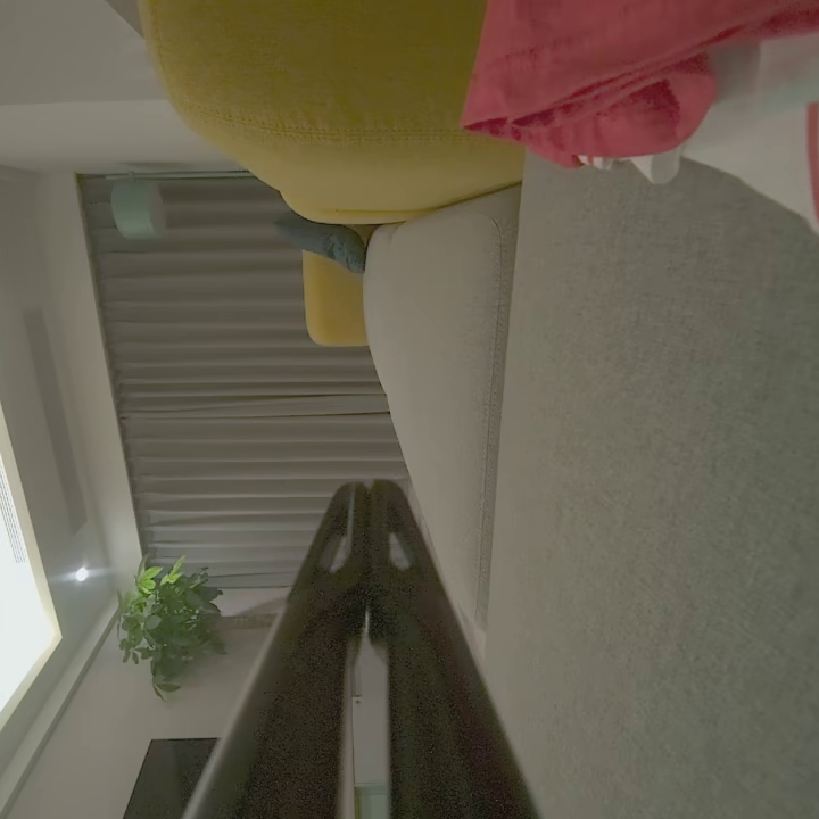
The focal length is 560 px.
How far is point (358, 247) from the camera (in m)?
2.330
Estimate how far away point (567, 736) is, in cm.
28.8
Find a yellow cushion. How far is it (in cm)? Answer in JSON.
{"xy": [330, 282], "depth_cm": 271.7}
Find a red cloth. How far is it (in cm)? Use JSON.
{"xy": [593, 83], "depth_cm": 13.8}
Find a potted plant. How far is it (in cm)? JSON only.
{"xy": [167, 610], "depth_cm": 355.3}
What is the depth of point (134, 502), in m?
4.116
